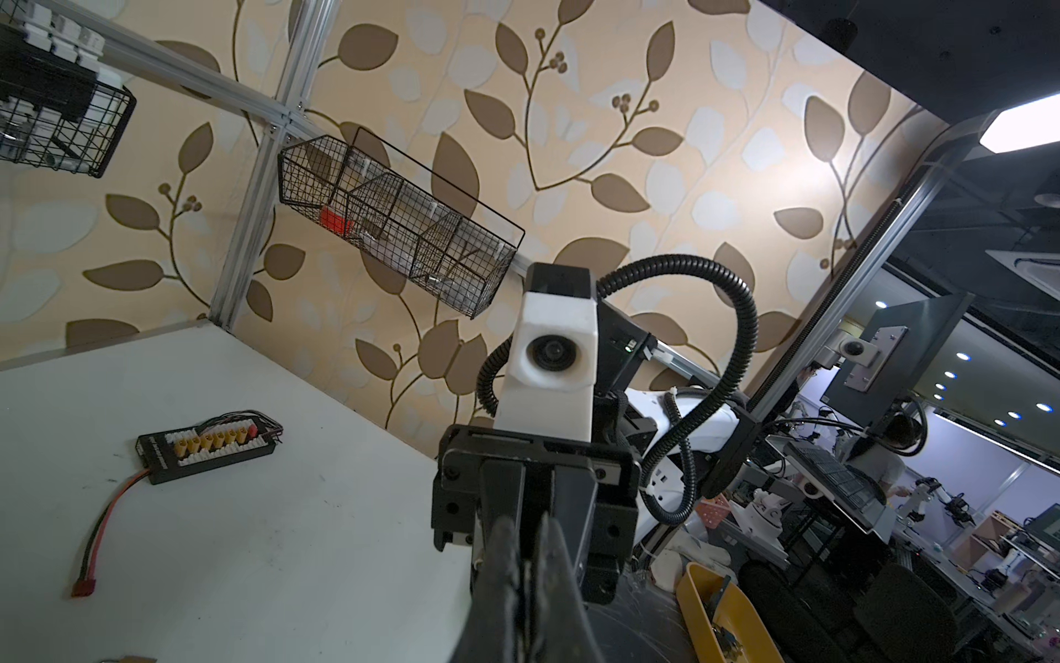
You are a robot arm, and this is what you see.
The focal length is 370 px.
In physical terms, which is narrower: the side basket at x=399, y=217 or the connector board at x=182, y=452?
The connector board.
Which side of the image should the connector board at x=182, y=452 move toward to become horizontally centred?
Right.
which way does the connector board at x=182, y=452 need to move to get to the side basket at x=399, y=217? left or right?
Right.
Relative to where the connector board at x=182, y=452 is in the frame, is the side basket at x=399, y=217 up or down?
Up.
